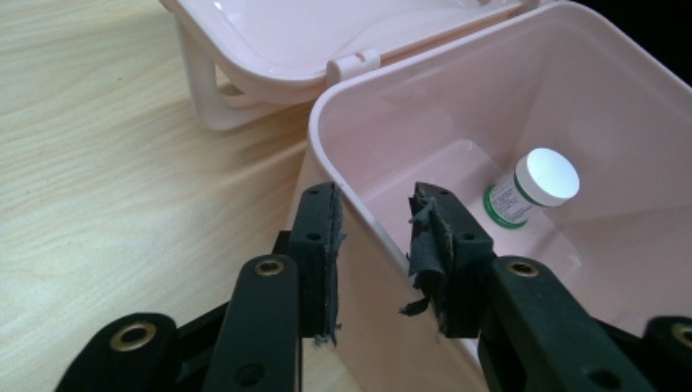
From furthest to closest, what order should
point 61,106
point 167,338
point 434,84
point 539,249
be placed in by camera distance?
1. point 539,249
2. point 61,106
3. point 434,84
4. point 167,338

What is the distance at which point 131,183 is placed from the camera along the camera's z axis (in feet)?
0.707

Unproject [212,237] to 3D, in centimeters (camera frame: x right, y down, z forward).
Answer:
(-8.0, 2.5, 21.3)

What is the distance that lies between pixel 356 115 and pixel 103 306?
0.533ft

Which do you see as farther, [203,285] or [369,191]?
[369,191]

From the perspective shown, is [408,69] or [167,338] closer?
[167,338]

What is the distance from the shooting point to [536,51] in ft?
0.755

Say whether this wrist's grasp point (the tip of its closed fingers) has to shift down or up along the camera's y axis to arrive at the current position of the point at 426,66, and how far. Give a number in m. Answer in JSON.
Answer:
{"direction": "up", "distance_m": 0.063}

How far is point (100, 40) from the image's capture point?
0.260 metres

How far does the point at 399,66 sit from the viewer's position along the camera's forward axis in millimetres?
129

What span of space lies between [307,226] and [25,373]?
6.99 inches

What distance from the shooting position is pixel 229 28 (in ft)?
0.460

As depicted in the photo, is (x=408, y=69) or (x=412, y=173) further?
(x=412, y=173)

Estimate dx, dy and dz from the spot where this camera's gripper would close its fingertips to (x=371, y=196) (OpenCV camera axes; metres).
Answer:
(0.009, -0.007, 0.141)

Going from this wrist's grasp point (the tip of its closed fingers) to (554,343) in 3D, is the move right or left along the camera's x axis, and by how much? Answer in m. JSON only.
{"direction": "right", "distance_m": 0.021}

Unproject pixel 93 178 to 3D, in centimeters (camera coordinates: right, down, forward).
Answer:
(-15.1, -1.0, 21.1)

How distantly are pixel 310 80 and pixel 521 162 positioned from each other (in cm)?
17.7

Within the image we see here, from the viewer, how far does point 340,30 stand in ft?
0.648

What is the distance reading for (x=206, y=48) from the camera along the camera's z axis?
0.138 meters

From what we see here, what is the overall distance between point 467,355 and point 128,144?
0.234 meters

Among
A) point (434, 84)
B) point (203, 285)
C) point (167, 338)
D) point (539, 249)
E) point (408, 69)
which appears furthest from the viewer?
point (539, 249)

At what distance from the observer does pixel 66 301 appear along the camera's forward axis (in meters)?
0.178

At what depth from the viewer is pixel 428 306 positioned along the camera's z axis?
0.267 ft

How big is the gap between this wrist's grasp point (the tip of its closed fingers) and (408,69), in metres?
0.062

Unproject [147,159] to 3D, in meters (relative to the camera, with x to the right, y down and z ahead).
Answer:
(-0.127, -0.024, 0.225)

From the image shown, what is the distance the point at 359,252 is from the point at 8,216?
0.677ft

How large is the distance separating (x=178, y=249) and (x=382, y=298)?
150 millimetres
